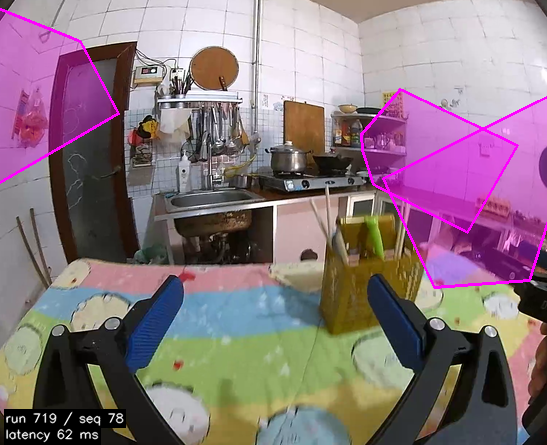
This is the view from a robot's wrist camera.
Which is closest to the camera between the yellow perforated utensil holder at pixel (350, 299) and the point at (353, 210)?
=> The yellow perforated utensil holder at pixel (350, 299).
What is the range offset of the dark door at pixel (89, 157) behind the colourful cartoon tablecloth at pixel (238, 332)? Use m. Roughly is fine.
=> 0.8 meters.
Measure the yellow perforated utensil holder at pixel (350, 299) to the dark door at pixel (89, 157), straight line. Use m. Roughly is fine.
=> 1.7 meters.
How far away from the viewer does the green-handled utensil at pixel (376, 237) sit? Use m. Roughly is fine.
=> 0.3 meters.
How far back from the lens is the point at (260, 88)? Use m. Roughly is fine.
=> 1.5 meters.
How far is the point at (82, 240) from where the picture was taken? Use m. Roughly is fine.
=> 1.2 meters.
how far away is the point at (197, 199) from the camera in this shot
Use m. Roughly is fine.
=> 1.3 meters.
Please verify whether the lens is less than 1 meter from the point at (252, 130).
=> No.
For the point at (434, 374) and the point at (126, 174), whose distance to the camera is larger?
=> The point at (126, 174).
